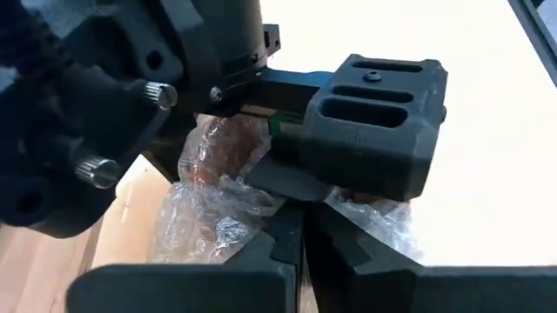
Query: Now find how far pixel x=273, y=104 is from pixel x=356, y=234. In m, please.
Result: ~0.071 m
Query: If you measured from the camera, how much farther would pixel x=252, y=202 be than pixel x=356, y=234, in m?
Result: ~0.047 m
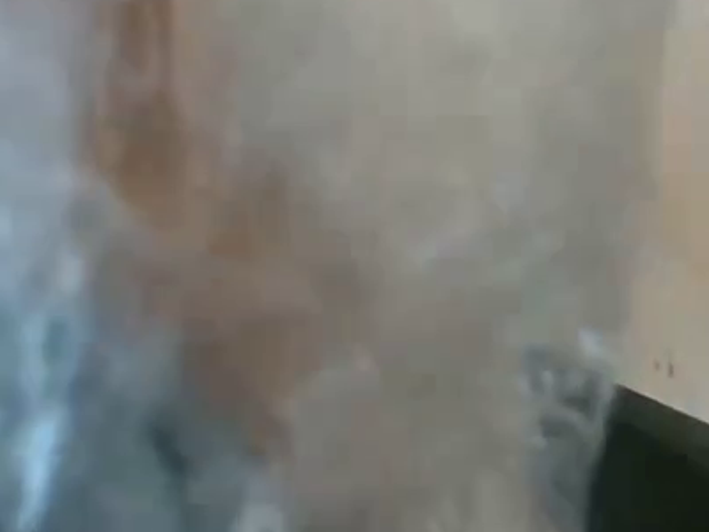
Query: Now find how far pixel x=685, y=522 is from pixel x=520, y=132. In m, please.
Result: ~0.098 m
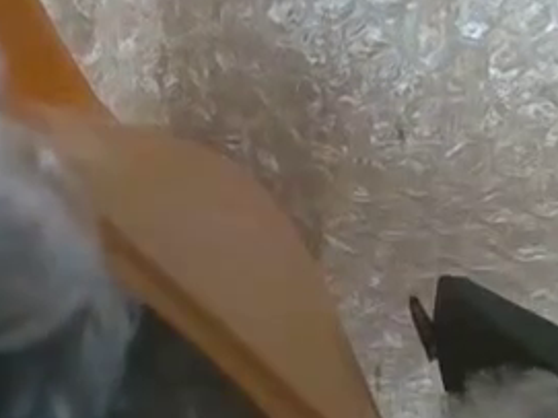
Query: Now find how far pixel x=486, y=56 is from pixel x=163, y=169. In m, please.
Result: ~0.068 m
